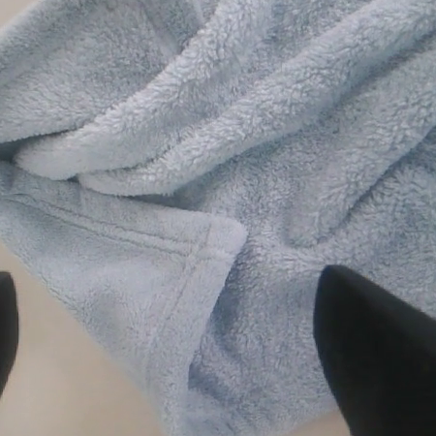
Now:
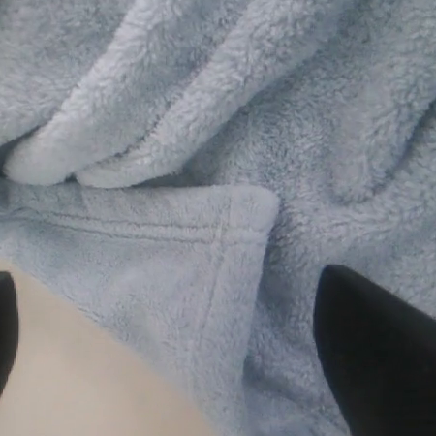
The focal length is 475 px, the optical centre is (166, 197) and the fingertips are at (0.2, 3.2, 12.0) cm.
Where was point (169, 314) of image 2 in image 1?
[138, 305]
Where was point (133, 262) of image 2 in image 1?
[112, 259]
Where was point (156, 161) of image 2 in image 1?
[158, 180]
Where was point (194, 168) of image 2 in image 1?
[183, 194]
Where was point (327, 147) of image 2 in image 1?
[291, 201]
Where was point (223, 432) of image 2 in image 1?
[165, 403]
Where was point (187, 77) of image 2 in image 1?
[198, 123]
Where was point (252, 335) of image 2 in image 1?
[202, 334]
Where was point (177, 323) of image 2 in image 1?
[144, 313]
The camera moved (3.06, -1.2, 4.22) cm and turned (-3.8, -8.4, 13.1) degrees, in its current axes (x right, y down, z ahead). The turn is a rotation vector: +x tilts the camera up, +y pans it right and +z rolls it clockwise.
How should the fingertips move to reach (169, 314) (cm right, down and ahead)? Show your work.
In image 1: (138, 305)
Lens distortion: small
Corrected for the turn = (138, 305) rotated by (3.8, 8.4, -13.1) degrees = (229, 269)
Shift in x = 229 - 169 = 60 px
Pixels from centre = 229 - 166 = 63 px
Depth = (focal length × move right - pixels from centre × move ahead) / shift = (475 × 3.06 - 63 × 4.22) / 60 = (1453.5 - 265.86) / 60 = 1187.64 / 60 = 19.8 cm
Right of the camera = (x - centre x) × depth / focal length = (169 - 166) × 19.8 / 475 = 0.1 cm
Down from the camera = (y - centre y) × depth / focal length = (314 - 197) × 19.8 / 475 = 4.9 cm
From the fingertips = (right, down, depth) - fingertips = (0.1, 4.9, 19.8) - (0.2, 3.2, 12.0) = (-0.1, 1.7, 7.8) cm
Is that point where the fingertips would close? no
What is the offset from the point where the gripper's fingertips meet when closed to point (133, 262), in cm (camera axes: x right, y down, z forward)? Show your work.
In image 1: (112, 259)
Lens distortion: small
Corrected for the turn = (112, 259) rotated by (3.8, 8.4, -13.1) degrees = (193, 230)
Shift in x = 193 - 133 = 60 px
Pixels from centre = 193 - 166 = 27 px
Depth = (focal length × move right - pixels from centre × move ahead) / shift = (475 × 3.06 - 27 × 4.22) / 60 = (1453.5 - 113.94) / 60 = 1339.56 / 60 = 22.3 cm
Right of the camera = (x - centre x) × depth / focal length = (133 - 166) × 22.3 / 475 = -1.5 cm
Down from the camera = (y - centre y) × depth / focal length = (262 - 197) × 22.3 / 475 = 3.1 cm
From the fingertips = (right, down, depth) - fingertips = (-1.5, 3.1, 22.3) - (0.2, 3.2, 12.0) = (-1.7, -0.1, 10.3) cm
Is that point where the fingertips would close? no
